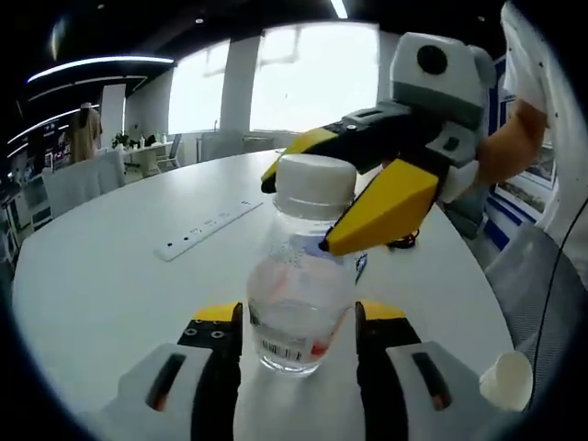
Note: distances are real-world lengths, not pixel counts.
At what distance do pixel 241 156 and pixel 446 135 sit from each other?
48.83 inches

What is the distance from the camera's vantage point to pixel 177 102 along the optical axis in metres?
2.92

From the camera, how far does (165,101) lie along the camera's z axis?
3006 mm

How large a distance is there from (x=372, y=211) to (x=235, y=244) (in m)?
0.29

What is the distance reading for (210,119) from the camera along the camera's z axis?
2839mm

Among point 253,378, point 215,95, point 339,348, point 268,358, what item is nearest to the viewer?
point 268,358

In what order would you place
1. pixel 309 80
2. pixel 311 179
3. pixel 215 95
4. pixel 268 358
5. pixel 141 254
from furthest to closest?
pixel 215 95, pixel 309 80, pixel 141 254, pixel 268 358, pixel 311 179

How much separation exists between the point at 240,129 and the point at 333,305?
3.09 m

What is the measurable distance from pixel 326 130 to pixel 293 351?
12.9cm

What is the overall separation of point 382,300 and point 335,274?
0.20 metres

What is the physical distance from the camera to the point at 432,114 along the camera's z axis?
0.10 m

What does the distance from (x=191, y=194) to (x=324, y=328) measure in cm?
55.2

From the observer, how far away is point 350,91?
2.00 metres

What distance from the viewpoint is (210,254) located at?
278 millimetres

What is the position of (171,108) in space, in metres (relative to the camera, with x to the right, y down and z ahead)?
(-2.798, -2.399, 3.027)

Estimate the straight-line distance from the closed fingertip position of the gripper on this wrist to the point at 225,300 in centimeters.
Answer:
12.6

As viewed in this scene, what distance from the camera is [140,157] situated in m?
3.10

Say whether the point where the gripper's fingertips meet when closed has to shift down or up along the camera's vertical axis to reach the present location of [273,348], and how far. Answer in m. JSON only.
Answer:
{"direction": "down", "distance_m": 0.023}

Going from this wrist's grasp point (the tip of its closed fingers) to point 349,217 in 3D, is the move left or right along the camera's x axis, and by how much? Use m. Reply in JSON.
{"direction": "right", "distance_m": 0.020}

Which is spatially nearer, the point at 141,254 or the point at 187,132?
the point at 141,254

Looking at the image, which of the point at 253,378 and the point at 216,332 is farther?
the point at 253,378

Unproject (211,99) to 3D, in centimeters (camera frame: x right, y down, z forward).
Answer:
(-154.7, -210.2, 269.0)

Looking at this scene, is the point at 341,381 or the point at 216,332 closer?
the point at 216,332

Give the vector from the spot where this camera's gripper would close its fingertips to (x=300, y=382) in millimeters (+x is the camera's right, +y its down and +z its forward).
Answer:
(4, 96, 2)

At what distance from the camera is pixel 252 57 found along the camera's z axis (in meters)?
2.14

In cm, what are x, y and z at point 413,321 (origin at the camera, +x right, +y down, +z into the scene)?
(14.7, 13.1, 19.0)

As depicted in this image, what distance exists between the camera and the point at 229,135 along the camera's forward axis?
201.2cm
